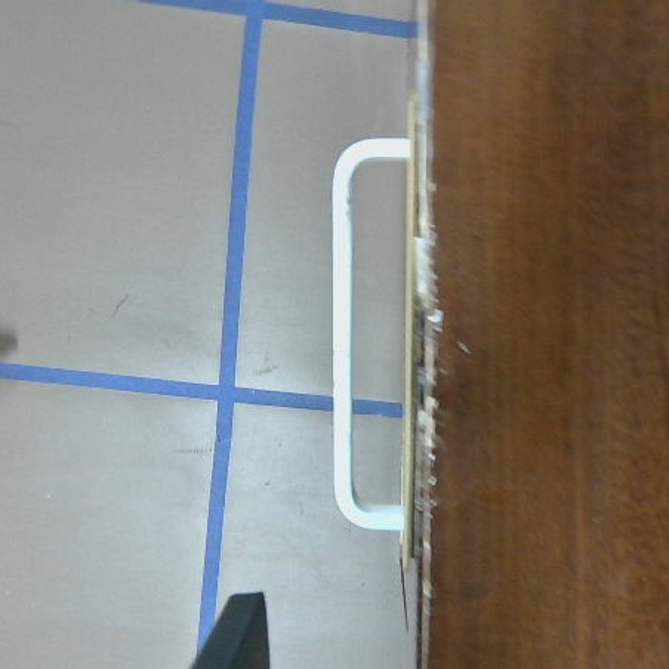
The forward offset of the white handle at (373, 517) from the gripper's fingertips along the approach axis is 18.5 cm.
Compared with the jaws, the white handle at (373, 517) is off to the left.
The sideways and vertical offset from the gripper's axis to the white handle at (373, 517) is 3.7 cm left and 4.5 cm down.
